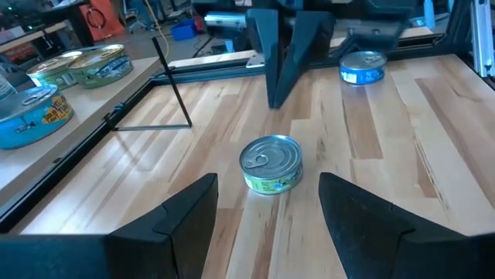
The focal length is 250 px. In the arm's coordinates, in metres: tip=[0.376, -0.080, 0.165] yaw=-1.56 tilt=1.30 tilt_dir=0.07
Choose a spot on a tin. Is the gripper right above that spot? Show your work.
Tin: at (49, 73)
Spot straight below the gripper: below the picture
Error right in the picture ≈ -0.318 m
Error up in the picture ≈ 0.284 m
Picture right, in the arm's axes = (cos(yaw), sin(yaw)) = (cos(-1.56), sin(-1.56)) = (0.011, -1.000)
Picture up, in the arm's axes = (-sin(yaw), cos(yaw)) = (1.000, 0.011)
Move = error right × picture right + error up × picture up = -0.318 × (0.011, -1.000) + 0.284 × (1.000, 0.011) = (0.281, 0.321) m
Target = tip + move = (0.376, -0.080) + (0.281, 0.321) = (0.657, 0.241) m
Distance to move = √(0.281² + 0.321²) = 0.427 m
Lined up (within 0.02 m)? 0.427 ≥ 0.02, so no
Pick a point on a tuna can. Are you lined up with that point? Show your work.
Tuna can: at (271, 159)
Spot straight below the gripper: below the picture
Error right in the picture ≈ -0.009 m
Error up in the picture ≈ 0.166 m
Picture right, in the arm's axes = (cos(yaw), sin(yaw)) = (cos(-1.56), sin(-1.56)) = (0.011, -1.000)
Picture up, in the arm's axes = (-sin(yaw), cos(yaw)) = (1.000, 0.011)
Move = error right × picture right + error up × picture up = -0.009 × (0.011, -1.000) + 0.166 × (1.000, 0.011) = (0.166, 0.011) m
Target = tip + move = (0.376, -0.080) + (0.166, 0.011) = (0.542, -0.069) m
Distance to move = √(0.166² + 0.011²) = 0.166 m
Lined up (within 0.02 m)? 0.166 ≥ 0.02, so no
